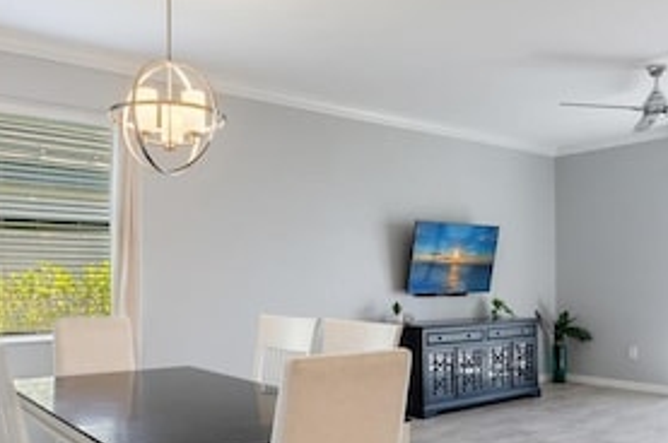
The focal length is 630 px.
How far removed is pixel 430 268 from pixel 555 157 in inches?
101

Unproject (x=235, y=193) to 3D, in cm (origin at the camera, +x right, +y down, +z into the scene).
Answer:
(-77, -19, 477)

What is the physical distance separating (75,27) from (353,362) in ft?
10.1

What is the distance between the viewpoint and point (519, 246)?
7.17m

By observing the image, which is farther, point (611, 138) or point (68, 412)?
point (611, 138)

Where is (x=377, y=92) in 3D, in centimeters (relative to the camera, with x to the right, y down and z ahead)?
(32, -102, 525)

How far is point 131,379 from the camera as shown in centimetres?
272

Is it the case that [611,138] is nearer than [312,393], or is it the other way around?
[312,393]

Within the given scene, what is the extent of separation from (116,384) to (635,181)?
598 centimetres

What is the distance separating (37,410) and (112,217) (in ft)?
7.35

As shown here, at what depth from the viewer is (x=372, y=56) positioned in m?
4.41

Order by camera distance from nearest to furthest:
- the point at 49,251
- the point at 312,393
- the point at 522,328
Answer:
the point at 312,393
the point at 49,251
the point at 522,328

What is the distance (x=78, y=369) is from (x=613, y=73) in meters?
4.15

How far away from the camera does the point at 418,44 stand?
4216mm

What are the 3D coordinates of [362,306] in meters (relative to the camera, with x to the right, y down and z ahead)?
(0.23, 0.78, 5.63)

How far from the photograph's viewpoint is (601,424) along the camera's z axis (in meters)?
5.12

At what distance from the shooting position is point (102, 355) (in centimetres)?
307

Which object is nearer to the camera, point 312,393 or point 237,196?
point 312,393

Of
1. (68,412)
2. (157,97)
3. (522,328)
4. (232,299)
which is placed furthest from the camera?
(522,328)

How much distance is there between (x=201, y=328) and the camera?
447 cm

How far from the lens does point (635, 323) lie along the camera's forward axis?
6.72 m

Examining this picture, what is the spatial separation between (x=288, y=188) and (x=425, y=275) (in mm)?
1706

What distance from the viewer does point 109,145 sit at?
13.9ft
